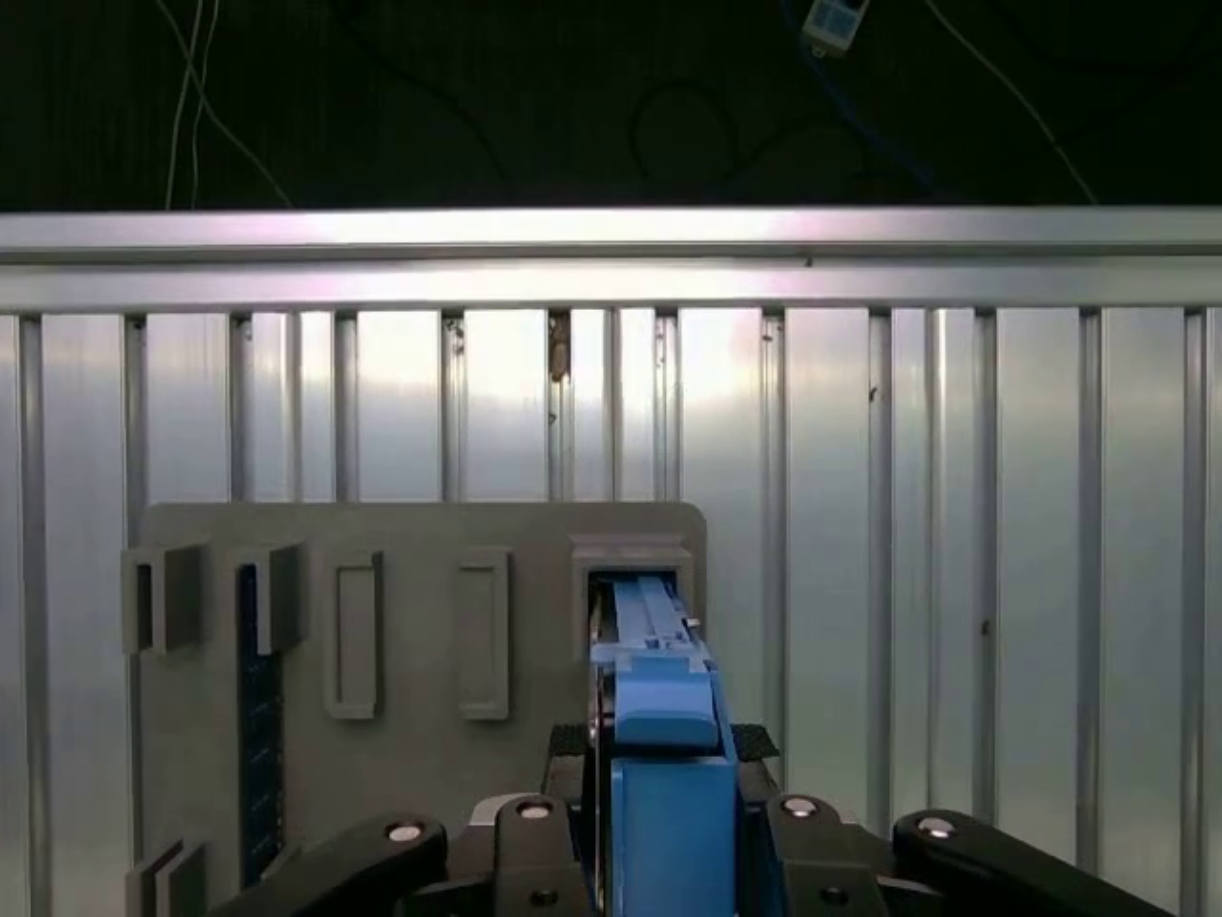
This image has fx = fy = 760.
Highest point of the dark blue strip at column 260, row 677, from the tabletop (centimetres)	3.1
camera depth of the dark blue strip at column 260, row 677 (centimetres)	25.6
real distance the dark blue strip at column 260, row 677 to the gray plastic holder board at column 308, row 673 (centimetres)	1.8
